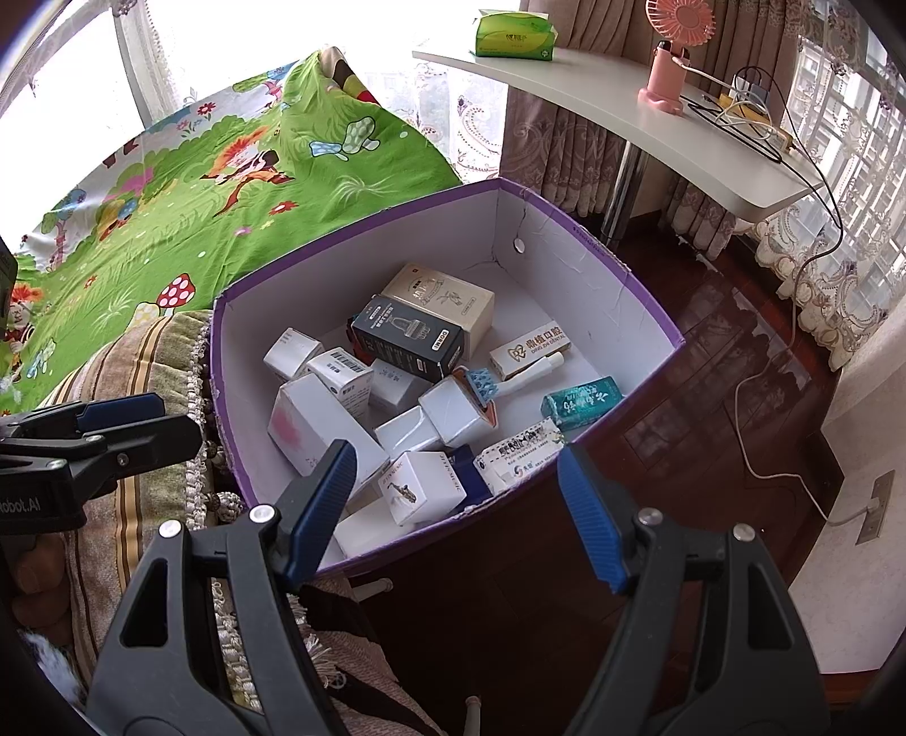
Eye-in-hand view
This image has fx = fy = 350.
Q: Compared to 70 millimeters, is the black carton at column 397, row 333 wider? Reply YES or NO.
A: NO.
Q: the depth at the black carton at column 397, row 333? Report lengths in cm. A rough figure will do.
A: Approximately 26 centimeters.
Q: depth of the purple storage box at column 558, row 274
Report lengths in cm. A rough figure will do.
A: Approximately 33 centimeters.
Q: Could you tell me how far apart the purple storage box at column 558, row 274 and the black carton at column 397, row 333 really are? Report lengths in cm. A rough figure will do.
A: Approximately 17 centimeters.
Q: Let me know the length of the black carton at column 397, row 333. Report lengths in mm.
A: Approximately 89 millimeters.
